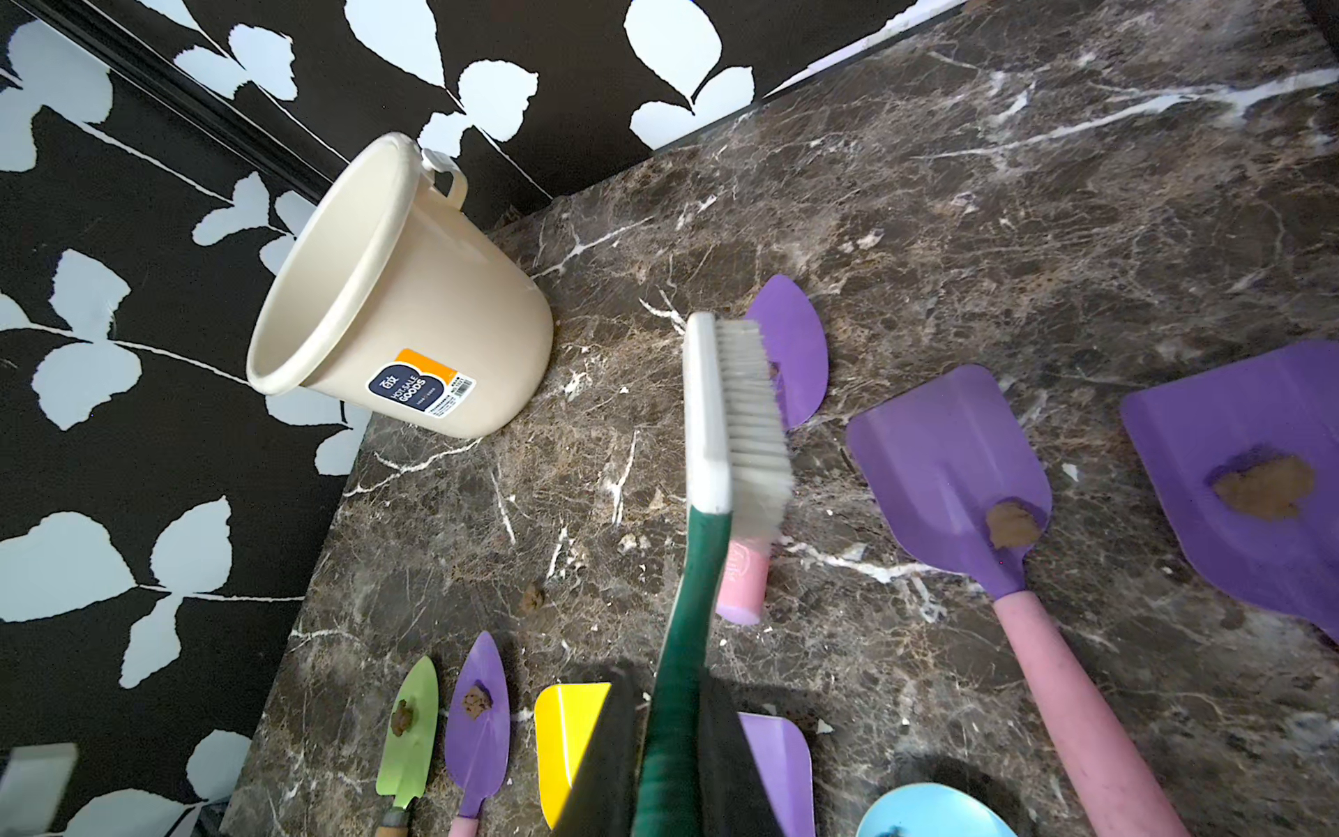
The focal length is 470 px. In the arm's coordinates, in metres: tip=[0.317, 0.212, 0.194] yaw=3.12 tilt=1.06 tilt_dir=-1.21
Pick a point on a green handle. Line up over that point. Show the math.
Green handle: at (671, 771)
Where the gripper would land: (665, 697)
Error right in the picture ≈ 0.011 m
Error up in the picture ≈ -0.010 m
Picture right, in the arm's axes = (cos(yaw), sin(yaw)) = (cos(3.12), sin(3.12)) = (-1.000, 0.022)
Picture up, in the arm's axes = (-sin(yaw), cos(yaw)) = (-0.022, -1.000)
Move = error right × picture right + error up × picture up = 0.011 × (-1.000, 0.022) + (-0.010) × (-0.022, -1.000) = (-0.011, 0.010) m
Target = tip + move = (0.317, 0.212) + (-0.011, 0.010) = (0.306, 0.222) m
Distance to move = √((-0.011)² + 0.010²) = 0.015 m
Lined up before the move (within 0.02 m)? 0.015 < 0.02, so yes
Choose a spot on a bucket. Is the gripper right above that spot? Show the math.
Bucket: at (406, 321)
Where the gripper would land: (665, 697)
Error right in the picture ≈ -0.239 m
Error up in the picture ≈ 0.216 m
Picture right, in the arm's axes = (cos(yaw), sin(yaw)) = (cos(3.12), sin(3.12)) = (-1.000, 0.022)
Picture up, in the arm's axes = (-sin(yaw), cos(yaw)) = (-0.022, -1.000)
Move = error right × picture right + error up × picture up = -0.239 × (-1.000, 0.022) + 0.216 × (-0.022, -1.000) = (0.234, -0.221) m
Target = tip + move = (0.317, 0.212) + (0.234, -0.221) = (0.551, -0.009) m
Distance to move = √(0.234² + (-0.221)²) = 0.322 m
Lined up (within 0.02 m)? 0.322 ≥ 0.02, so no
